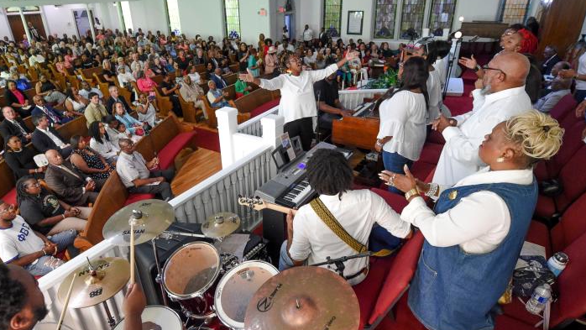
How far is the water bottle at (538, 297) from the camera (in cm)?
189.1
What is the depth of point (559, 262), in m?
1.990
